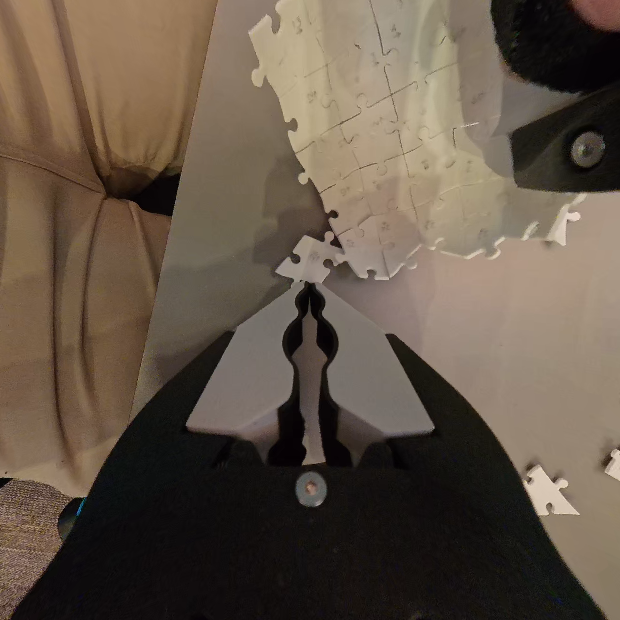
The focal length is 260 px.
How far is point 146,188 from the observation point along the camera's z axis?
276 millimetres

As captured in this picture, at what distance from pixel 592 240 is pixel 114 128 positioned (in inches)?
13.94

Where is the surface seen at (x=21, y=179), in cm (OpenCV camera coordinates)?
(-18.0, -8.1, 16.2)

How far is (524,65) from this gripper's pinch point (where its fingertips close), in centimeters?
11.4

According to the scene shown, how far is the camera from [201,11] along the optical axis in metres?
0.193

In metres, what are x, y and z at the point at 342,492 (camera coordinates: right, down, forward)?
(0.006, 0.035, 0.049)

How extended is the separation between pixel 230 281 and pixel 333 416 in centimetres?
10.6

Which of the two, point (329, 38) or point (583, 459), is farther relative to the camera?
point (583, 459)

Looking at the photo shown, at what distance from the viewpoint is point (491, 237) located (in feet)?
0.378

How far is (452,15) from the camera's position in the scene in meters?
0.091

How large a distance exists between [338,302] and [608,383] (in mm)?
199

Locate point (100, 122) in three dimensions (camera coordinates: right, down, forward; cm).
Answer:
(-16.0, -14.3, 19.9)

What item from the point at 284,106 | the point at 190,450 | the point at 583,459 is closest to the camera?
the point at 190,450

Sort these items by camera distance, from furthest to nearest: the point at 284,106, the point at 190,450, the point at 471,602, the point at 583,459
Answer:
the point at 583,459, the point at 284,106, the point at 190,450, the point at 471,602

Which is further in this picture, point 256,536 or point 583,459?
point 583,459

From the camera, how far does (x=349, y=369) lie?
0.080 metres

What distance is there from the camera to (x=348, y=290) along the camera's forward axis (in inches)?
6.20

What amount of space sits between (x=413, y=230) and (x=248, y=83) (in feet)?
0.413

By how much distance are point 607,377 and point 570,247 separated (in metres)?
0.089

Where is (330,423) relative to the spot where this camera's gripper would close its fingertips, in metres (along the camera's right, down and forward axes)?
(0.005, 0.049, -0.075)

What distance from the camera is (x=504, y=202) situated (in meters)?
0.111

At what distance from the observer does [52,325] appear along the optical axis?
0.556ft

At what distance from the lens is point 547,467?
0.555ft

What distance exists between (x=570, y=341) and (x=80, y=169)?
370 millimetres

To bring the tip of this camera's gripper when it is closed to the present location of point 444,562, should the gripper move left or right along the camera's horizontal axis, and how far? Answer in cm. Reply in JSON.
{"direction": "right", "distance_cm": 2.1}

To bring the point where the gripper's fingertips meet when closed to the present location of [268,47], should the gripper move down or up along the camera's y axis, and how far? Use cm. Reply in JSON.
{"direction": "up", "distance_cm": 9.9}

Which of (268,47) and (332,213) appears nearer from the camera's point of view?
(268,47)
